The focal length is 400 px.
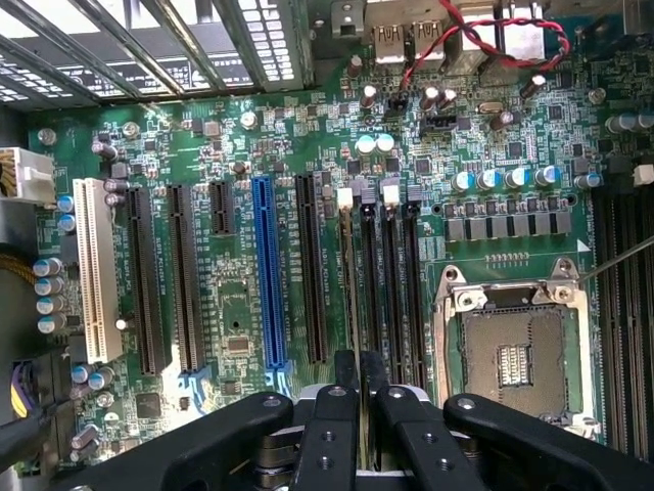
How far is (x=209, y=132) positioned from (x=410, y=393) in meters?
0.15

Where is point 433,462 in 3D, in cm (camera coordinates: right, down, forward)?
(2.1, 4.1, 7.6)

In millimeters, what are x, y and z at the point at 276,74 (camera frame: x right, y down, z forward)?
(-22, -79, 179)

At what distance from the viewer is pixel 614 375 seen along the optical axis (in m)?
0.20

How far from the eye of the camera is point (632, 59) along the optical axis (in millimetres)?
198

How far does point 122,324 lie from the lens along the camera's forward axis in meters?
0.19

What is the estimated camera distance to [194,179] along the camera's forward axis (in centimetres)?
20.0

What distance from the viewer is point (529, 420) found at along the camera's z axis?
9.4cm

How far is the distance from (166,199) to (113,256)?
3.8 cm

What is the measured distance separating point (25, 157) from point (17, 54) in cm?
5.0

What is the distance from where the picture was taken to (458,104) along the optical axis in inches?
7.78

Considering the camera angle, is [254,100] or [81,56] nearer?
[81,56]

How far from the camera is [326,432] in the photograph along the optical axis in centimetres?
8.8

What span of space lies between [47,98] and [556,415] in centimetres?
29.0

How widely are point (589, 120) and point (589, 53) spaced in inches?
1.28

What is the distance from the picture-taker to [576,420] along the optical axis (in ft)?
0.65

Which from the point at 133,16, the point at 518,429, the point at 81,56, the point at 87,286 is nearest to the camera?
the point at 518,429

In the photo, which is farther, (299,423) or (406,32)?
(406,32)

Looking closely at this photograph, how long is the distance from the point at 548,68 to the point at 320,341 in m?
0.17

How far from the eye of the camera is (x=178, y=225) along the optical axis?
192mm

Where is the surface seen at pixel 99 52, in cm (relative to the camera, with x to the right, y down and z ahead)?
(-11.3, -9.8, 19.8)

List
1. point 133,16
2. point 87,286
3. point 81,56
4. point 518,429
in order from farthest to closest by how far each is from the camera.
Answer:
point 133,16 > point 87,286 > point 81,56 > point 518,429

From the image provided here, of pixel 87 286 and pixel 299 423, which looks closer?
pixel 299 423
